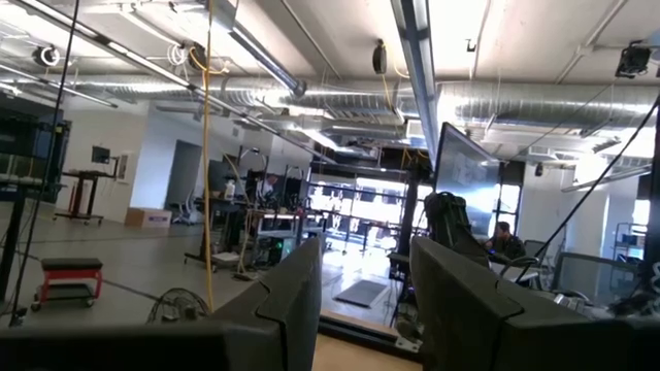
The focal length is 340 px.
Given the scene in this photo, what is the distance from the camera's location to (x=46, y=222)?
5138mm

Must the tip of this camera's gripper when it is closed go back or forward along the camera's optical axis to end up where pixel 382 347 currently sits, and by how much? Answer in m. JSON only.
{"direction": "forward", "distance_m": 0.630}

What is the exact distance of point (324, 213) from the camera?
17.397ft

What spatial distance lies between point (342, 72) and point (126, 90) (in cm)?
359.8

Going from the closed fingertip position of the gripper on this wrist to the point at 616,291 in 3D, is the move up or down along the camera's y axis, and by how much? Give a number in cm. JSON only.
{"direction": "down", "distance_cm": 66.6}

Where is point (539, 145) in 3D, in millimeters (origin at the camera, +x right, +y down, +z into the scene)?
(3103, -652, 4960)

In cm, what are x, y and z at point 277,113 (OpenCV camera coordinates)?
(-90.4, -125.0, 553.0)

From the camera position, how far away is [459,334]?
74 mm

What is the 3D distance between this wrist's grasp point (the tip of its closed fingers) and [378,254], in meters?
5.134

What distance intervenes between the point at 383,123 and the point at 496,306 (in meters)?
5.244

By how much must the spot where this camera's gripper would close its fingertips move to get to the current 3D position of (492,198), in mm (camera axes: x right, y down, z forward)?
(897, 32, 1778)

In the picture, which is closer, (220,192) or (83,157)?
(220,192)

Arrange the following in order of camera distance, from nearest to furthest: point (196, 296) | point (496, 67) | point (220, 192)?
point (196, 296)
point (496, 67)
point (220, 192)

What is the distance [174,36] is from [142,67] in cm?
99.0

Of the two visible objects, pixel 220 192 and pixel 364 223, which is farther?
pixel 364 223

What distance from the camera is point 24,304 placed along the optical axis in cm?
246.2

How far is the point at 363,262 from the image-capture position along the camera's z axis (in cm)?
509.5

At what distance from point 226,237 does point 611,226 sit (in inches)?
216.94

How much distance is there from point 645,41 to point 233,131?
5184 mm

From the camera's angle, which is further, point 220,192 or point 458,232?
point 220,192

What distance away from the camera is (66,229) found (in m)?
5.041

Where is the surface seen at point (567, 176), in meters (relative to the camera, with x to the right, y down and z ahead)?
(3.784, -0.203, 5.324)

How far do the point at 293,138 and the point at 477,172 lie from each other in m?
4.219

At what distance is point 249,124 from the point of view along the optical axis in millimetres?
5653

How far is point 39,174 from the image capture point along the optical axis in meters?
2.152

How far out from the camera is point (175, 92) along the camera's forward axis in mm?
5158

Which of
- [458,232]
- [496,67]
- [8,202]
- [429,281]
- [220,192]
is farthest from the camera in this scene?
[220,192]
